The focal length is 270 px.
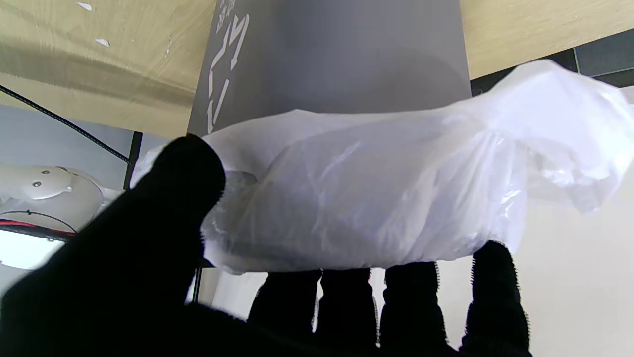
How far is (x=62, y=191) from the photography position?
0.30 metres

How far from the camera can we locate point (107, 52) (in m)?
0.40

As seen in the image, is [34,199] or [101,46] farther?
[101,46]

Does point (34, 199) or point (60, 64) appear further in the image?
point (60, 64)

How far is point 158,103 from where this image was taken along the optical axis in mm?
581

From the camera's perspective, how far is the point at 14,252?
0.914ft

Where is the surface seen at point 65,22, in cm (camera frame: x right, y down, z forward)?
(-33.0, -20.4, 34.1)

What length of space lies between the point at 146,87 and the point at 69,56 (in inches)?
4.41

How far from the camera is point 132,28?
0.35 meters

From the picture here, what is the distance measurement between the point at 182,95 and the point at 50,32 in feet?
0.66

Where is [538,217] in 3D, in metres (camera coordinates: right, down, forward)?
(0.290, 0.048, 0.358)

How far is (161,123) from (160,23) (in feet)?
1.41

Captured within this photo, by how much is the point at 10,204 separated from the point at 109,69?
282 millimetres

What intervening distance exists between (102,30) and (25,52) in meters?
0.18

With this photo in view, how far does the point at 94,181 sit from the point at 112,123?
0.51 metres

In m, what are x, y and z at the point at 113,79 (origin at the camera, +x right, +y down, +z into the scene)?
(-0.375, -0.183, 0.484)

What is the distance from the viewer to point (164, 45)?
380mm

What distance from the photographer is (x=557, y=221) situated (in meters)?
0.34

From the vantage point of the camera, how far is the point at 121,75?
47.0 centimetres

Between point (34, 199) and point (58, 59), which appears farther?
point (58, 59)

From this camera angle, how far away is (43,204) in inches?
11.23
